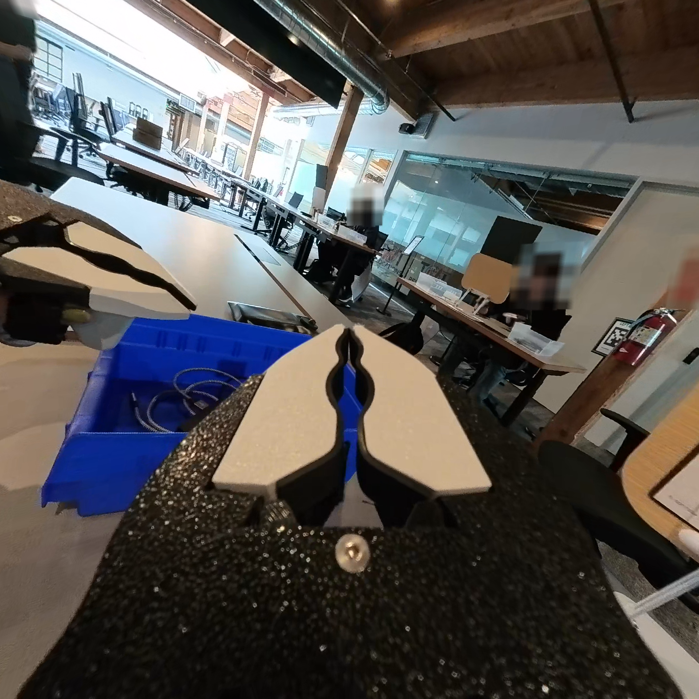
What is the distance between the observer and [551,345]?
1.588 metres

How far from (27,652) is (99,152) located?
8.941 feet

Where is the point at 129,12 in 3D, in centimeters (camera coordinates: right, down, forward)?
(-334.9, -511.8, 445.5)

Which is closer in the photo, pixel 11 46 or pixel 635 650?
pixel 635 650

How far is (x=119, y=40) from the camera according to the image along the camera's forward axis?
14.883 ft

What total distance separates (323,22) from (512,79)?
2544 mm

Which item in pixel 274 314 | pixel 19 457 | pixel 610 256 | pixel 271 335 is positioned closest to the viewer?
pixel 19 457

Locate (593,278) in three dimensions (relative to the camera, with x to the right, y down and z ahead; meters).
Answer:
(2.630, -0.766, 3.155)

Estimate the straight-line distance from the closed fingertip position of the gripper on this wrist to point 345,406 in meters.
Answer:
0.281

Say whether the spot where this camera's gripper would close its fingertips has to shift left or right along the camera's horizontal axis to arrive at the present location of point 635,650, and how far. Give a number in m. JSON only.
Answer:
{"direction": "right", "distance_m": 0.042}

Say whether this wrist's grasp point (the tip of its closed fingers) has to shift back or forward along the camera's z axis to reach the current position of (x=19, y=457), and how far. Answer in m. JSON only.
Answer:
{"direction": "forward", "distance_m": 0.113}

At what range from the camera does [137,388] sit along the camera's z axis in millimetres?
370

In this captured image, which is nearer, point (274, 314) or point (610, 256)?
point (274, 314)

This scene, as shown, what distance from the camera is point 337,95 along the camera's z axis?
459.6 cm

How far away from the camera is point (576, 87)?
10.709 feet

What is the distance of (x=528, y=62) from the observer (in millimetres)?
3578

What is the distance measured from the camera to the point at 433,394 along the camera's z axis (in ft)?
0.292

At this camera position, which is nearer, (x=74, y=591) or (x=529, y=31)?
(x=74, y=591)

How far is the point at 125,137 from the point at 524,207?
487.5 cm

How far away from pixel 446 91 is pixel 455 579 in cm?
635.2

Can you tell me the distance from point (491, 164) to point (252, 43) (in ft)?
11.628

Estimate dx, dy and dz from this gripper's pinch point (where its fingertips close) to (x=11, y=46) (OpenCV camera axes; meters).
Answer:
(-2.083, -1.856, 1.661)

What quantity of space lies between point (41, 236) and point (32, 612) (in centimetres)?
24.0

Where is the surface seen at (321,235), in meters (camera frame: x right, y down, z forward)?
(-0.315, -1.290, 3.315)

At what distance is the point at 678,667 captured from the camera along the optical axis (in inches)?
12.93

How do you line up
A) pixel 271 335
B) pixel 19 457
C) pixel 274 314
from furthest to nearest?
1. pixel 274 314
2. pixel 271 335
3. pixel 19 457

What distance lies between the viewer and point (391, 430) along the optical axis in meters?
0.077
